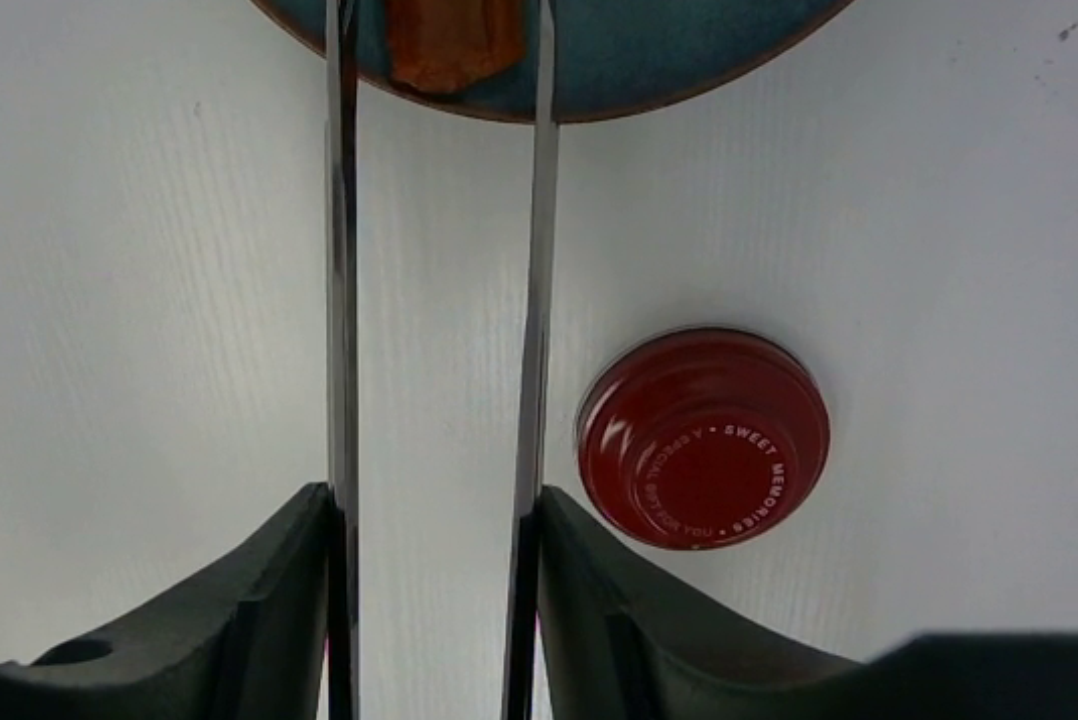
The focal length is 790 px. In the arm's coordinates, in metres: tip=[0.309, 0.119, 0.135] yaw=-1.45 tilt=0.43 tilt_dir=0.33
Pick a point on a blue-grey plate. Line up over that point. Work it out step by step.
Blue-grey plate: pixel (667, 17)
Going straight down, the gripper lands at: (470, 290)
Gap right in the image ≈ 0.052 m
Gap up in the image ≈ 0.082 m
Image right, in the arm's axes = (cos(yaw), sin(yaw)) = (cos(-1.45), sin(-1.45)) = (0.121, -0.993)
Image up, in the arm's axes = (-sin(yaw), cos(yaw)) = (0.993, 0.121)
Move = gap right × image right + gap up × image up = 0.052 × (0.121, -0.993) + 0.082 × (0.993, 0.121) = (0.088, -0.042) m
Goal = tip + move = (0.309, 0.119) + (0.088, -0.042) = (0.397, 0.077) m
Distance to move = √(0.088² + (-0.042)²) = 0.098 m
Lined up before moving (within 0.02 m)? 0.098 ≥ 0.02, so no
